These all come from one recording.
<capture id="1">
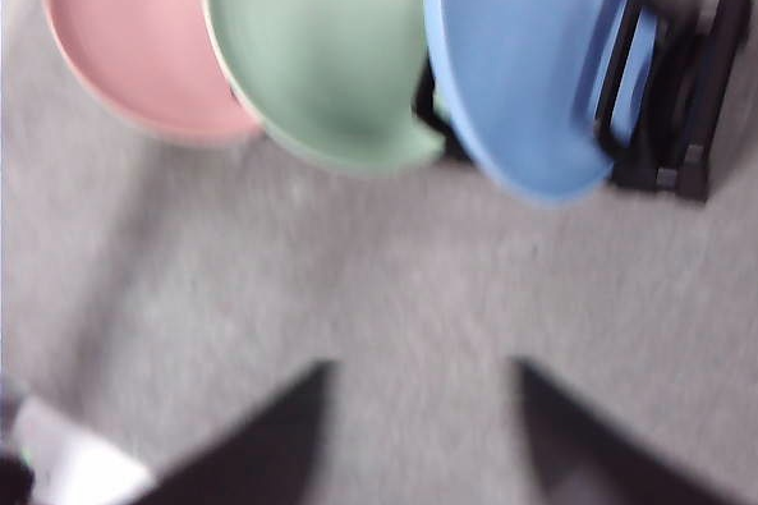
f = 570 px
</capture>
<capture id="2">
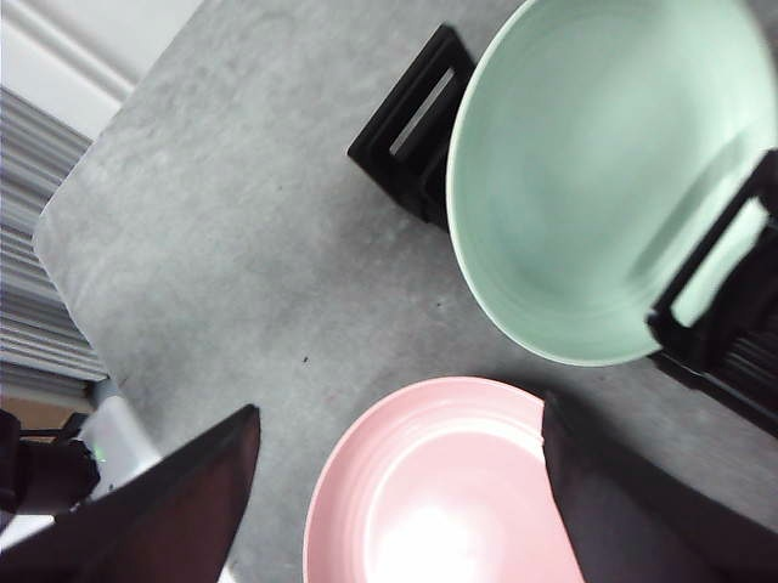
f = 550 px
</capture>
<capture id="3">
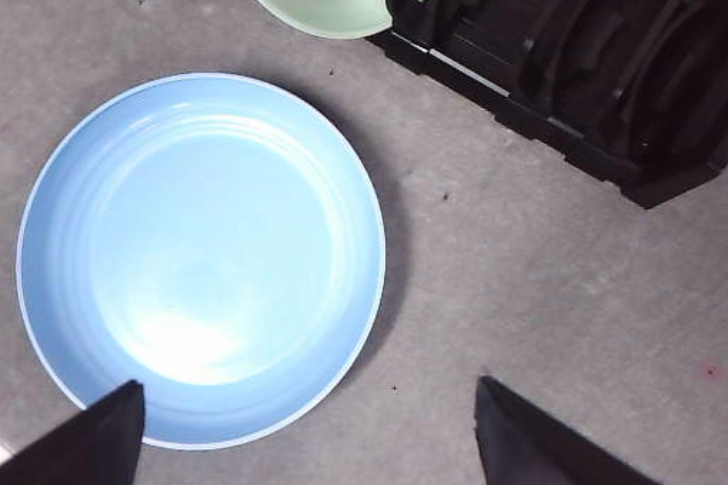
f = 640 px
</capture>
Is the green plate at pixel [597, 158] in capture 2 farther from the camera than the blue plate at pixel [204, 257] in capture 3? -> No
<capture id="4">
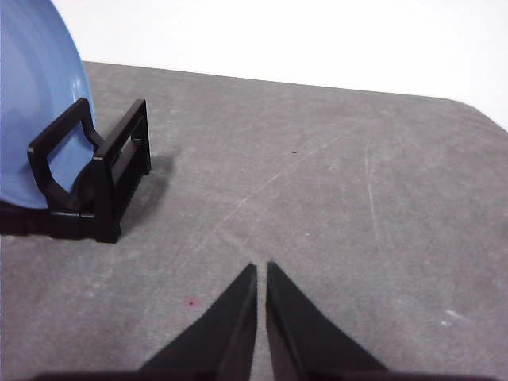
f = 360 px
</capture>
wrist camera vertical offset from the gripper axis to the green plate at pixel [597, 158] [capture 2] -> Up 31 millimetres
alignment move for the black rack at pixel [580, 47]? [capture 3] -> Right 141 millimetres; up 47 millimetres
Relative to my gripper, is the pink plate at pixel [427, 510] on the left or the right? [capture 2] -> Right
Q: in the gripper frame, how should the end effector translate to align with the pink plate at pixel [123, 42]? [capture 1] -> Left 229 millimetres; up 51 millimetres
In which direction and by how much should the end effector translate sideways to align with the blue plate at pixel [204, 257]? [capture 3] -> Left 58 millimetres
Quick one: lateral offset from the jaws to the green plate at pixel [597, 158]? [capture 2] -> Right 106 millimetres
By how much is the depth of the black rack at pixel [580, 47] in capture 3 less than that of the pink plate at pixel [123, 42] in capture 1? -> 115 millimetres
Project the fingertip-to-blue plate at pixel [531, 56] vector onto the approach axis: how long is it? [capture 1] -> 220 millimetres
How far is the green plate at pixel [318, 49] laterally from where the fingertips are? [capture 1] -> Left 66 millimetres
